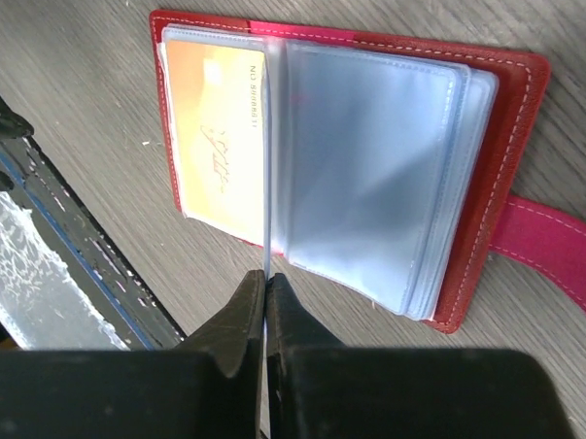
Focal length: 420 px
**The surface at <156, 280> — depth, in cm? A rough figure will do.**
30 centimeters.

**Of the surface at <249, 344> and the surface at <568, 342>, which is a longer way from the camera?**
The surface at <568, 342>.

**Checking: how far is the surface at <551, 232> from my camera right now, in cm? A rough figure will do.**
13 centimeters.

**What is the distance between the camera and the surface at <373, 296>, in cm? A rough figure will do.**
17 centimeters.

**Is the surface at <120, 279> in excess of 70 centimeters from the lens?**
Nope.

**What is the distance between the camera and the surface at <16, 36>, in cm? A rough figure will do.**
27 centimeters.

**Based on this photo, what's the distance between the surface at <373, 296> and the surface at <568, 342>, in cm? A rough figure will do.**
7 centimeters.

